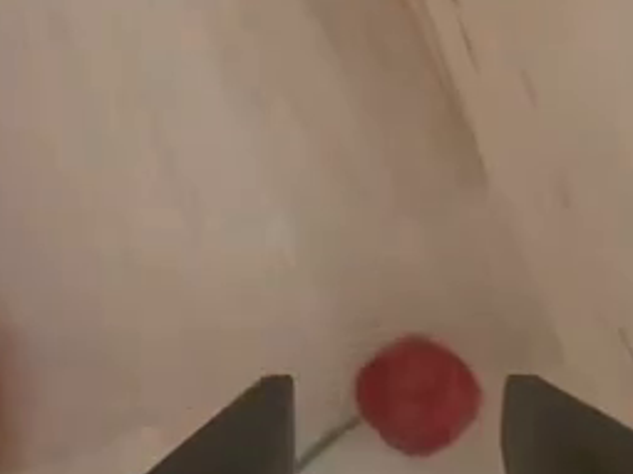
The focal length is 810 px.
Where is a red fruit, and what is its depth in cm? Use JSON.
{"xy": [420, 395], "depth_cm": 16.9}
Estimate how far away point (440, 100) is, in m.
0.182
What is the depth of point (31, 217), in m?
0.188
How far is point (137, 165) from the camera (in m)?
0.186
